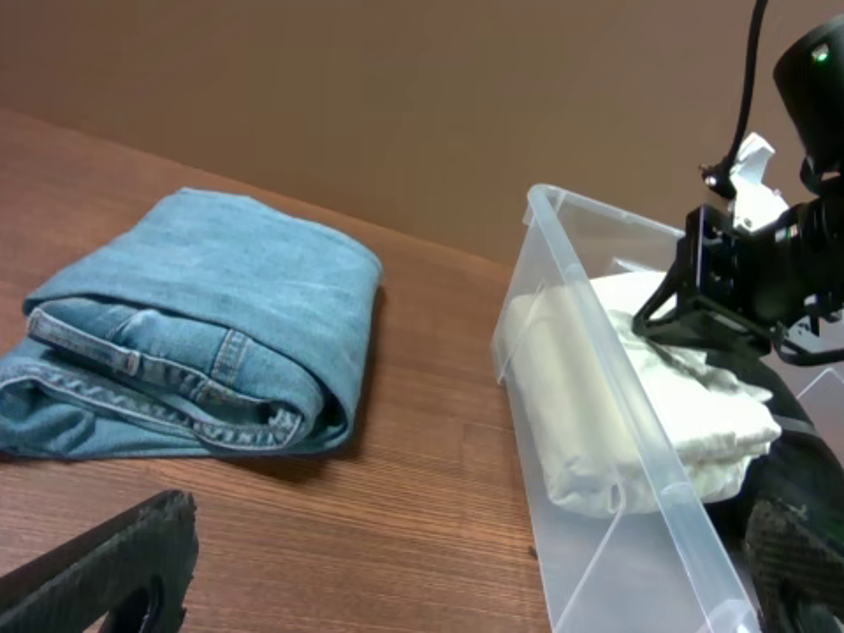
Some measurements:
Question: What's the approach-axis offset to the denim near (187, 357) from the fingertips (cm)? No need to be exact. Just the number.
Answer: 17

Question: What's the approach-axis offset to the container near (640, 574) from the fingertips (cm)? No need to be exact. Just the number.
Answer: 8

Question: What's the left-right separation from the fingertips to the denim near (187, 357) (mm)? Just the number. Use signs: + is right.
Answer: -144

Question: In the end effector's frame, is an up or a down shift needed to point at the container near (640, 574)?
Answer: down

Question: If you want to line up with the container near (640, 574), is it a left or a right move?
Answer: right

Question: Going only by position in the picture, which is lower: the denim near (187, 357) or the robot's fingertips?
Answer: the robot's fingertips

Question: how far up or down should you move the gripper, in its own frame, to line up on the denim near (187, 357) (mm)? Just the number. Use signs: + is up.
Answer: -70

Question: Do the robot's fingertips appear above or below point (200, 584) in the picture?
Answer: above

